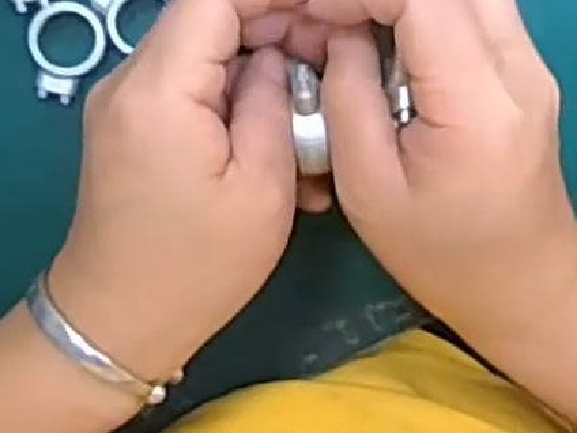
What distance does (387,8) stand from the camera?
25.8 cm

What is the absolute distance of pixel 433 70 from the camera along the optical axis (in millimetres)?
252

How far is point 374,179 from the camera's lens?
0.900 ft

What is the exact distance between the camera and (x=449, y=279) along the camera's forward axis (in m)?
0.279

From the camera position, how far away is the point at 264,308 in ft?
1.149

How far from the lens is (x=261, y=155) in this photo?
0.899 ft

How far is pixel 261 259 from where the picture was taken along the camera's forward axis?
0.906ft
